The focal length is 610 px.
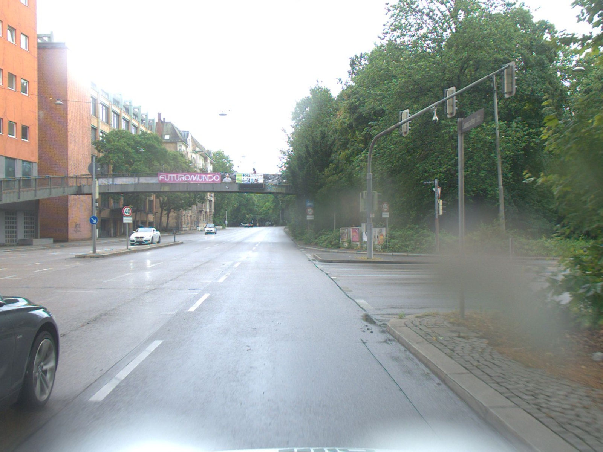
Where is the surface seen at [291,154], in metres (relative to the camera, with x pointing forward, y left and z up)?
(56.56, 0.90, 6.36)

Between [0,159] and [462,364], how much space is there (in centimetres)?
5236

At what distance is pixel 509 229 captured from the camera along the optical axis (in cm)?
3775

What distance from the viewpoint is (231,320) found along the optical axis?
33.2 ft

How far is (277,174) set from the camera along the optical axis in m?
60.4

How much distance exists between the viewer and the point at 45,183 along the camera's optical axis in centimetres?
6215

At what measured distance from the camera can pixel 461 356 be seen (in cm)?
682

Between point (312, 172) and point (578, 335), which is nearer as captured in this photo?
point (578, 335)

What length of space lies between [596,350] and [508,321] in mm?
2209

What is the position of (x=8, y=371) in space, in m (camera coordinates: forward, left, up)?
(4.56, 2.20, -1.04)

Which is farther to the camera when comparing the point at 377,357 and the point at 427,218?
the point at 427,218

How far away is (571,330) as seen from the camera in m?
8.09

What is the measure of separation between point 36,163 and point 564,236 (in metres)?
55.5

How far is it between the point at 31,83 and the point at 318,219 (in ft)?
97.9

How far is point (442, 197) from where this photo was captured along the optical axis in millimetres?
42774

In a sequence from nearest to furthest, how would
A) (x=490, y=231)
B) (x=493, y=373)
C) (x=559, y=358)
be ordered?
(x=493, y=373) < (x=559, y=358) < (x=490, y=231)

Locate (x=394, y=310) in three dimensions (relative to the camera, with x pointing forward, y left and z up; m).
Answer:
(11.66, -1.77, -1.54)

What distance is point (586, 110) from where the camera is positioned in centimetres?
904

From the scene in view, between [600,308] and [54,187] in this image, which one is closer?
[600,308]

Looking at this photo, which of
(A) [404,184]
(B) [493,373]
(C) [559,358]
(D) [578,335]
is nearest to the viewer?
(B) [493,373]

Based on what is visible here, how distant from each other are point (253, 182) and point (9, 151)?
72.1ft

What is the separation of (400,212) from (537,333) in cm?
3777

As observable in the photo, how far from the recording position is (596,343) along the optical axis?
7.51 m
